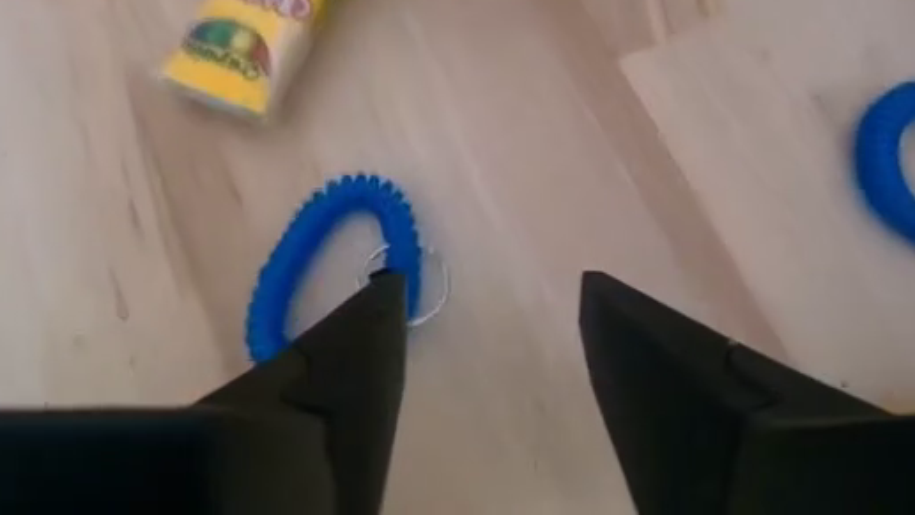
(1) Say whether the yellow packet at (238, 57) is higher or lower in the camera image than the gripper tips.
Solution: Higher
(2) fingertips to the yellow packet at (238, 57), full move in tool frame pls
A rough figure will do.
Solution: Left 0.07 metres, up 0.04 metres and forward 0.06 metres
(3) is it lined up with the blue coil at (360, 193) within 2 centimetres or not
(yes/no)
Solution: No
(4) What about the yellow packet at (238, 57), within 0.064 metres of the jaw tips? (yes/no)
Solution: No
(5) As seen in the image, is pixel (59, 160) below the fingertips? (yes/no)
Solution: No
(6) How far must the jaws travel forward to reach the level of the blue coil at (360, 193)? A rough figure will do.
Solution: 0.05 metres
